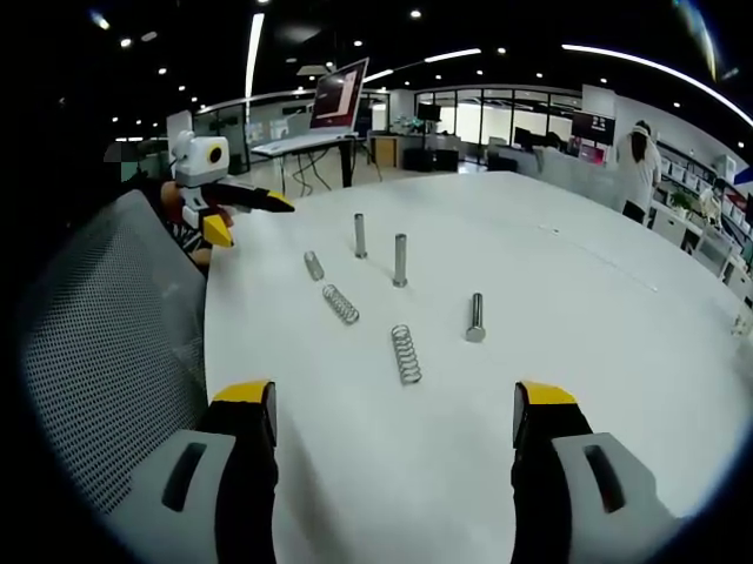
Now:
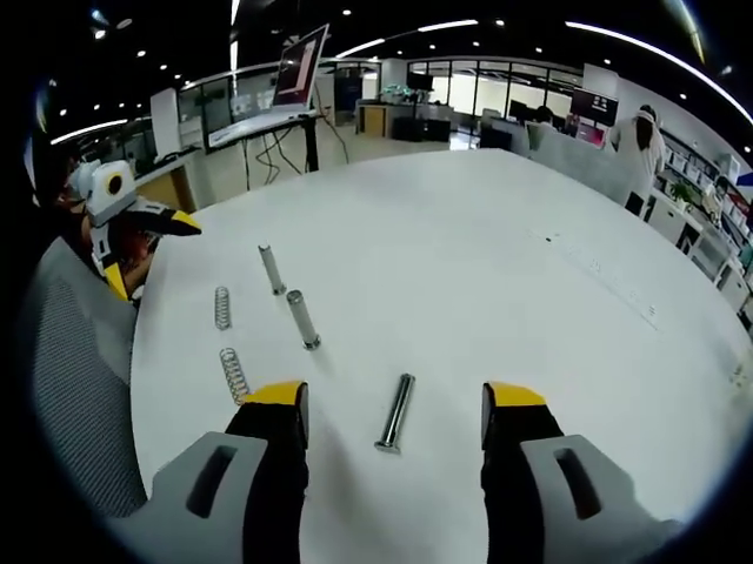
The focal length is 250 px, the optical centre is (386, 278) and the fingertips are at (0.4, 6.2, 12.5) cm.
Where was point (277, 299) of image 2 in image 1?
[360, 260]
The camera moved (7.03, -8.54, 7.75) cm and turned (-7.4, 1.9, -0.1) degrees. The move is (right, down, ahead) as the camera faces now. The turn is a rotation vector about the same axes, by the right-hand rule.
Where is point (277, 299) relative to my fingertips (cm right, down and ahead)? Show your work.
In image 1: (360, 260)
Lens distortion: too large to triangulate
Depth: about 24.0 cm
Right of the camera: about -11.3 cm
Down from the camera: about 2.2 cm
From the fingertips = (right, down, depth) - fingertips = (-11.3, 2.2, 24.0) - (0.4, 6.2, 12.5) = (-11.7, -4.0, 11.5) cm
Between the fingers? no
